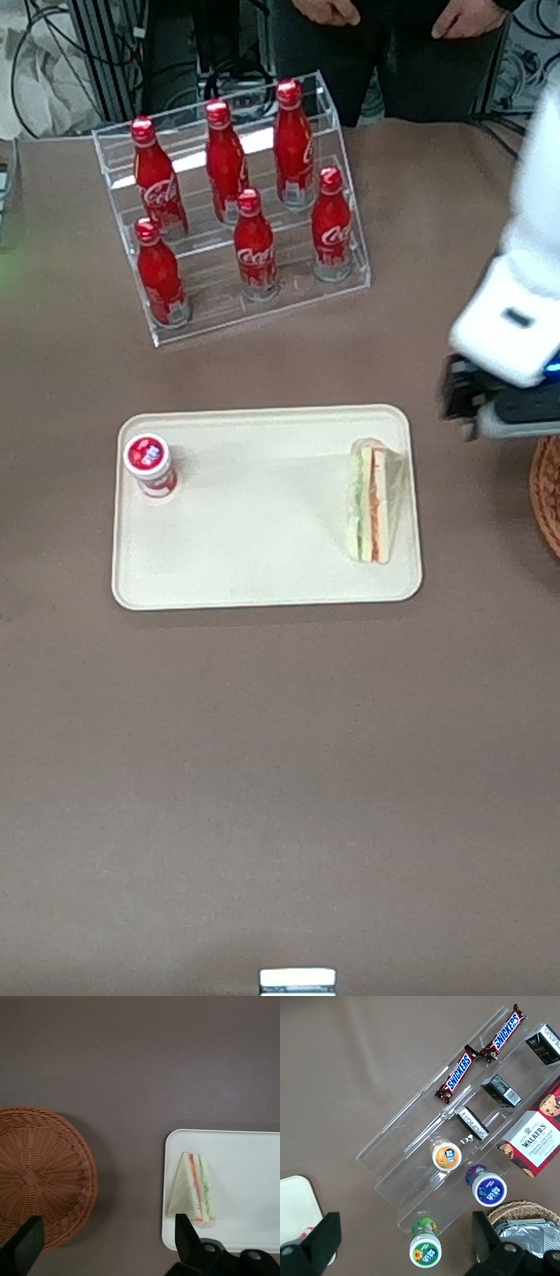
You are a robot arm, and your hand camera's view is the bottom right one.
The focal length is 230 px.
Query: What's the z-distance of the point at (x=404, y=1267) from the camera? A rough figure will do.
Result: Maybe 62 centimeters.
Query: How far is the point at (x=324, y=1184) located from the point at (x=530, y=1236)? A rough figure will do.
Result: Close to 51 centimeters.
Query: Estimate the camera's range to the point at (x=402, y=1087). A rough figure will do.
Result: The point at (x=402, y=1087) sits about 57 centimeters away.
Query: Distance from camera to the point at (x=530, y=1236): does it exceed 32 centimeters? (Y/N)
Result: Y.
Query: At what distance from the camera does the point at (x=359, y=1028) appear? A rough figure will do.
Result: Depth: 55 centimeters.
